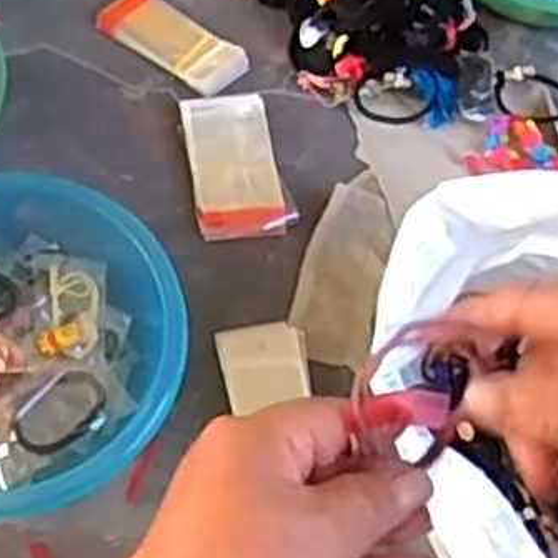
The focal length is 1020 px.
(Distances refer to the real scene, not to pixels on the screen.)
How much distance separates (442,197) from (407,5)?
23.5 cm

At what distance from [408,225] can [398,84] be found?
0.722ft

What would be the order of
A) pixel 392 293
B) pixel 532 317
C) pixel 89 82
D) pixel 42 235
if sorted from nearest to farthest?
pixel 532 317 < pixel 392 293 < pixel 42 235 < pixel 89 82

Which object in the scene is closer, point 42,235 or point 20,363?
point 20,363

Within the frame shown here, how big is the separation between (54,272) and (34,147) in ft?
0.50

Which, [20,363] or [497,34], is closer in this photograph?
[20,363]

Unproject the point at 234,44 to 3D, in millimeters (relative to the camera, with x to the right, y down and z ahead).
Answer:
(-37, -196, 834)

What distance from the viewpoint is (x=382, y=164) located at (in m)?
0.82

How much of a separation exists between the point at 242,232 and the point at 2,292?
180 millimetres

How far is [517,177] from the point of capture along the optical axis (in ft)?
2.10

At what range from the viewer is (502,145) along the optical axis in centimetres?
81.6

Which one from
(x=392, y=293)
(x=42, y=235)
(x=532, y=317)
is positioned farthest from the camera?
(x=42, y=235)

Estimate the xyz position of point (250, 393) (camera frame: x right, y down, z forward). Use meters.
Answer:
(-0.020, 0.077, 0.693)

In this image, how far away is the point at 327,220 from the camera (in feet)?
2.52

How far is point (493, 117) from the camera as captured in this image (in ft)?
2.69

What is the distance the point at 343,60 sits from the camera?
2.688 ft

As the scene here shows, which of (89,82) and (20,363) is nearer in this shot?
(20,363)

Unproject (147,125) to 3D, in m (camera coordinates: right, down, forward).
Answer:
(-0.105, -0.122, 0.798)

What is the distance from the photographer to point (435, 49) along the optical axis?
81.8 cm

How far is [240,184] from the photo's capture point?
0.77 m

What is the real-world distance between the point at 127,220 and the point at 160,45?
23.0 centimetres

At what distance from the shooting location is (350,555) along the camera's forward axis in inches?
12.63

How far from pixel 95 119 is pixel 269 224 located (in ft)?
0.57
